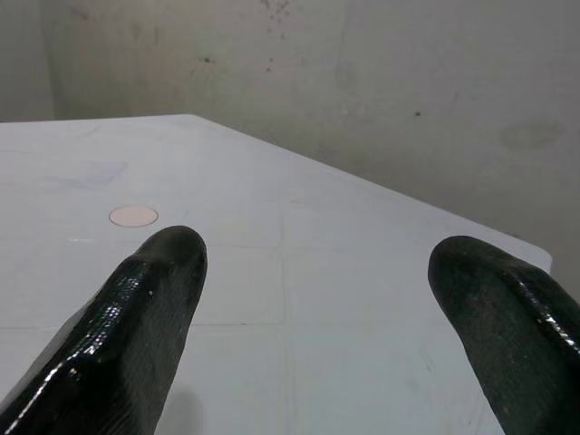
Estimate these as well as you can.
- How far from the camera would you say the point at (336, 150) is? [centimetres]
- Depth: 83.4 cm.
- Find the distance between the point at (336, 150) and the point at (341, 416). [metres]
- I get 0.666 m.
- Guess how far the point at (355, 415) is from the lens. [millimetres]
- Around 235 mm.
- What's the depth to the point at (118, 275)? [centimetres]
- Close to 7.0 cm.
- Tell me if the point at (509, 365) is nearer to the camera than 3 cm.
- No
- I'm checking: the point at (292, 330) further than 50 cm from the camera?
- No
